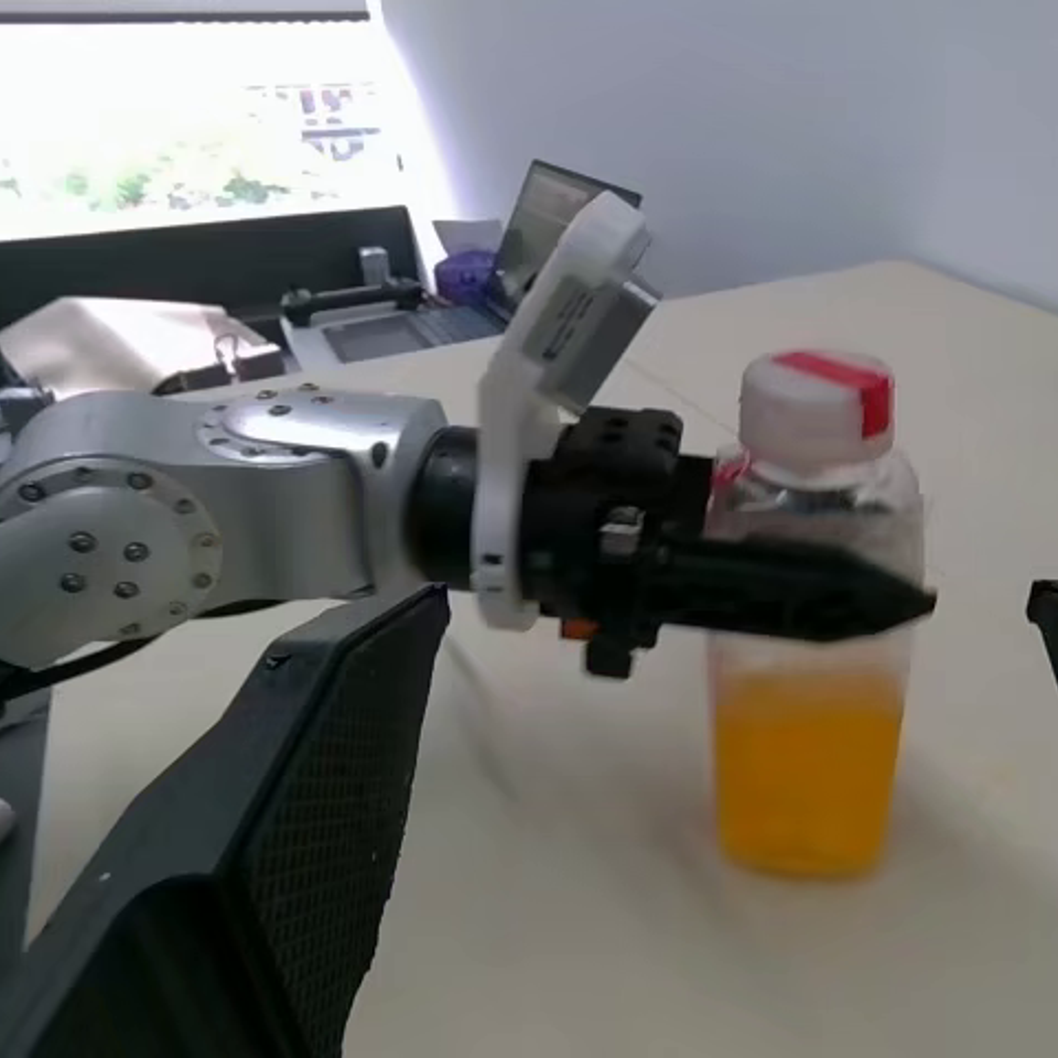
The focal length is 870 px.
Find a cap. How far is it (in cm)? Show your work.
Position in the image: (818, 408)
Edges: (741, 411), (891, 411)
Size in the image = 891 - 741 = 150 px
Real size: about 3.6 cm
Depth = focal length * real size / size in the image = 870 * 3.6 / 150 = 20.9 cm
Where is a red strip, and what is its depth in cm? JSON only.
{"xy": [871, 384], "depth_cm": 20.2}
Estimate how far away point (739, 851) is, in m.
0.29
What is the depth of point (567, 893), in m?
0.28
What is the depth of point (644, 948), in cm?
26.7
